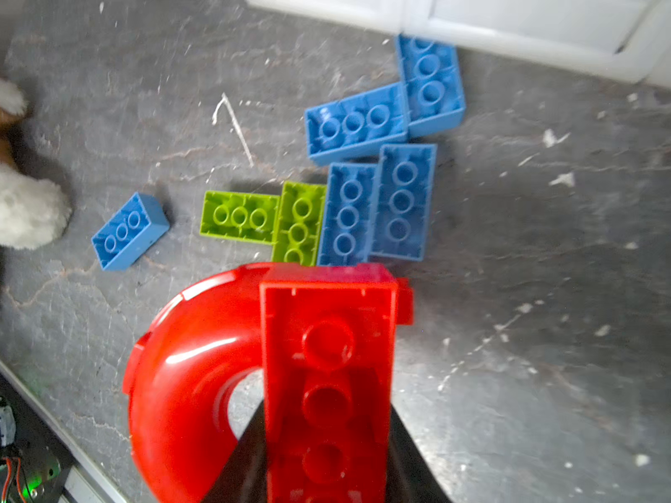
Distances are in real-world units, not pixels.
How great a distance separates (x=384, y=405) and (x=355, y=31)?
9.20 inches

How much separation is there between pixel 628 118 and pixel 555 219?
6.2 cm

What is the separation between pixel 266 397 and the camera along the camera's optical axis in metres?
0.07

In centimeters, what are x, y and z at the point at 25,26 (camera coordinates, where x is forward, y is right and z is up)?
(33.2, -38.1, 26.0)

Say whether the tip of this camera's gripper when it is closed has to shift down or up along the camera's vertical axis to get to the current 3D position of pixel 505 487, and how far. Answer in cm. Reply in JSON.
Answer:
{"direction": "down", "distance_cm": 7.7}

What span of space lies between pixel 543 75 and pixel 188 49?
0.28 meters

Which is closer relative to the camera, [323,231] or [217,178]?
[323,231]

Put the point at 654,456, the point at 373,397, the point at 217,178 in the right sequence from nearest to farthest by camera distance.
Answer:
the point at 373,397
the point at 654,456
the point at 217,178

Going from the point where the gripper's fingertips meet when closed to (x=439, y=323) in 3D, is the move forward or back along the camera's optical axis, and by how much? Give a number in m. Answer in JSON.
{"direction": "forward", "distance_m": 0.086}

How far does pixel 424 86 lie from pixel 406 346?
15.0 centimetres

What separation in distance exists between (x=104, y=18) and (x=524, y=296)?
45.5 cm

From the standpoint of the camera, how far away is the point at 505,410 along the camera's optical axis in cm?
16.8

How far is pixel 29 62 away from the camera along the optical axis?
324 mm

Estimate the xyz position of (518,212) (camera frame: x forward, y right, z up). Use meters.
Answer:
(0.172, 0.109, 0.022)

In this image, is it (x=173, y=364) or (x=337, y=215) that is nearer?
(x=173, y=364)

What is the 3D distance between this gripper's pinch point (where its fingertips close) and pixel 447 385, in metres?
0.11

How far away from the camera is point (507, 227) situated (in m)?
0.17

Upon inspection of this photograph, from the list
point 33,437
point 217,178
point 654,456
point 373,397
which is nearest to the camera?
point 373,397

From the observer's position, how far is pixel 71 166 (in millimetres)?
290

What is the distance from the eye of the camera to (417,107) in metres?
0.17

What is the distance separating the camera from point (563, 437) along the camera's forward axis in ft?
0.52

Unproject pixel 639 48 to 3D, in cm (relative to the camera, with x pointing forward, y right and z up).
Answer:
(13.1, 13.5, 8.5)

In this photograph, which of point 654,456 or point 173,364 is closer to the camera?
point 173,364

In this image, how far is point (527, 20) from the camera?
0.14 meters

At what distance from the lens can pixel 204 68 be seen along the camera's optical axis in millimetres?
246

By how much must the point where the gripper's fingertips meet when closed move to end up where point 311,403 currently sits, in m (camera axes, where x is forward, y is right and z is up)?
(-0.025, -0.001, 0.015)

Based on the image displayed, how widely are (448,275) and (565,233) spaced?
6.7cm
